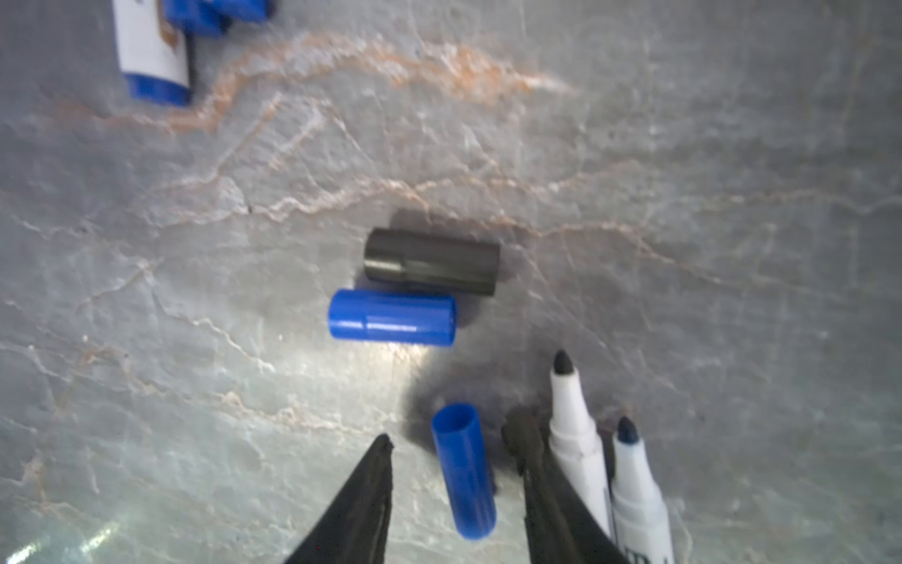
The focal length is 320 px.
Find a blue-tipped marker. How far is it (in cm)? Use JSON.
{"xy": [635, 488], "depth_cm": 8.1}
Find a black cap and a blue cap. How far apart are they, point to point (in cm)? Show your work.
Black cap: pixel (431, 261), depth ≈ 7.9 cm
Blue cap: pixel (392, 317), depth ≈ 8.4 cm
Offset in the image plane ≈ 1.8 cm
Depth offset = 8.4 − 7.9 = 0.5 cm
Total distance = √(offset in the image plane² + depth offset²) = √(1.8² + 0.5²) = 1.9 cm
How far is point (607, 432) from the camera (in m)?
0.09
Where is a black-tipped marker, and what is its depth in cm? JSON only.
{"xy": [573, 429], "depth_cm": 8.2}
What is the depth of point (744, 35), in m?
0.07
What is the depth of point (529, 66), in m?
0.08
